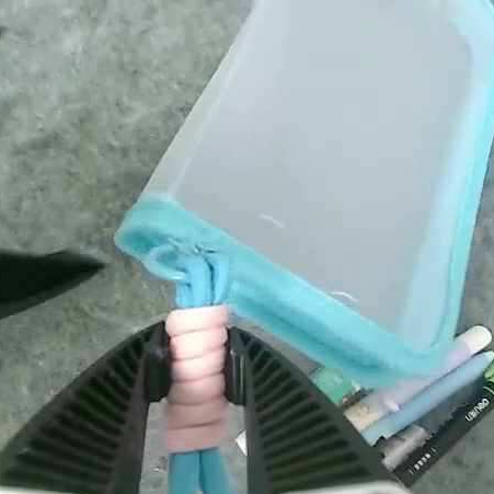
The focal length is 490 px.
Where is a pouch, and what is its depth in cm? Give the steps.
Position in the image: (340, 165)
Edges: (172, 141), (478, 203)
Size in the image = √((478 - 172)² + (203 - 141)²) = 312 px
Actual size ≈ 16.9 cm
Distance = focal length · actual size / size in the image = 490 · 16.9 / 312 = 26.5 cm
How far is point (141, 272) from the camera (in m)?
0.25
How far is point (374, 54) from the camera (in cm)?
27.9
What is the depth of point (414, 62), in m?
0.28
